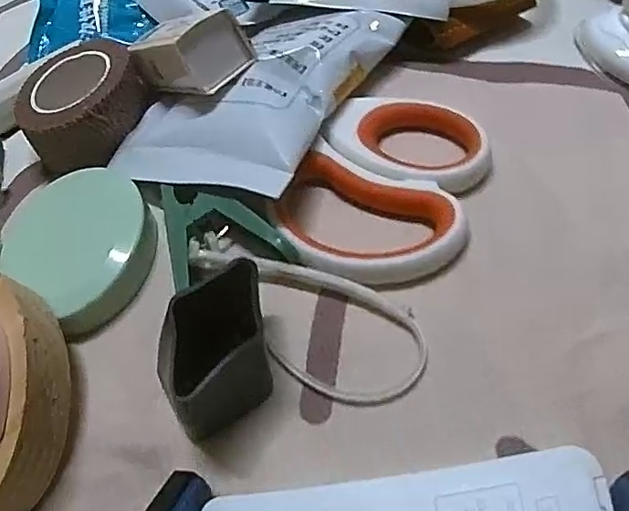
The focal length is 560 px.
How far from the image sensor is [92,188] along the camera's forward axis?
0.14 metres

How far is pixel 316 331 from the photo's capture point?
0.12 m

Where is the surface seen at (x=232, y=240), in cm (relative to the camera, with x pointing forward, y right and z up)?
(13.6, -2.0, 0.4)

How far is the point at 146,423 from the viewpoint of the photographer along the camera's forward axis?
0.12 metres

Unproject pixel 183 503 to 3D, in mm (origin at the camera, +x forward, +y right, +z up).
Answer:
(96, -26, -45)

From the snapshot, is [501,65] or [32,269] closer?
[32,269]

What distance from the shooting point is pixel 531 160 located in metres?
0.14

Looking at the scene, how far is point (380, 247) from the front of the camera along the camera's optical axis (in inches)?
5.22

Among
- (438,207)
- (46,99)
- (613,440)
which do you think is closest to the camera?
(613,440)

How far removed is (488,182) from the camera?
0.14 metres

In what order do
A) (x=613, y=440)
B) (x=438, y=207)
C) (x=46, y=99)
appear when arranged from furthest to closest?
(x=46, y=99), (x=438, y=207), (x=613, y=440)

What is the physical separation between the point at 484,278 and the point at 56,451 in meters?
0.11

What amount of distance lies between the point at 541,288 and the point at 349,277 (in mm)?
45

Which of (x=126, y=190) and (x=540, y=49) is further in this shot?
(x=540, y=49)

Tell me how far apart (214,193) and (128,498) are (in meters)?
0.07

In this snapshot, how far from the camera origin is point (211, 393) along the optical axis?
0.10m

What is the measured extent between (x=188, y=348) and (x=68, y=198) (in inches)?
2.71

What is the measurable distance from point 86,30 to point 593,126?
0.18 meters

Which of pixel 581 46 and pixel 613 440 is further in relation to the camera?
pixel 581 46

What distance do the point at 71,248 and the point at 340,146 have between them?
75 mm

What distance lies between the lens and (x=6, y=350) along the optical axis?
0.11 meters

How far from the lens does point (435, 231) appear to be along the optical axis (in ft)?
0.42

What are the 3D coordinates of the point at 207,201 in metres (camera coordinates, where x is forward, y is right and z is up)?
(0.138, -0.027, 0.014)
